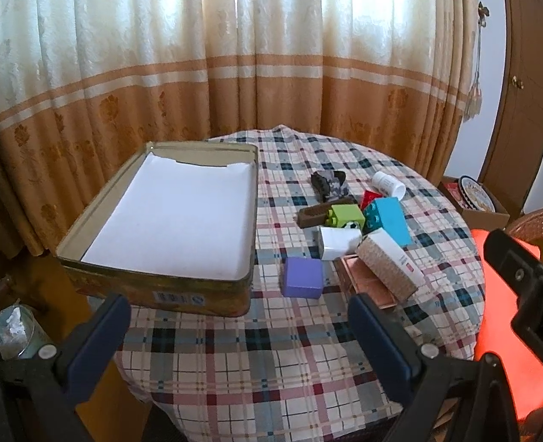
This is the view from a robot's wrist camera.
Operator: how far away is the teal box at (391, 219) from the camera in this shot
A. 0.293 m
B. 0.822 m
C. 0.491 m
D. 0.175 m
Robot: A. 0.293 m
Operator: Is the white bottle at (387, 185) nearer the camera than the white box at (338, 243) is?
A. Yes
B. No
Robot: B. No
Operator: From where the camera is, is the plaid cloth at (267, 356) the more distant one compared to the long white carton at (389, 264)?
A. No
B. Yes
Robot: A. No
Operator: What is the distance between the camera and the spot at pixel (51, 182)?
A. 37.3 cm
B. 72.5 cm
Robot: B. 72.5 cm
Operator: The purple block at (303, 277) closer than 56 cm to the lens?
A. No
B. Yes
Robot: B. Yes
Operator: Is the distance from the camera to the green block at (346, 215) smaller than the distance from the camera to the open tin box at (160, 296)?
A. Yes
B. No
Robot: B. No
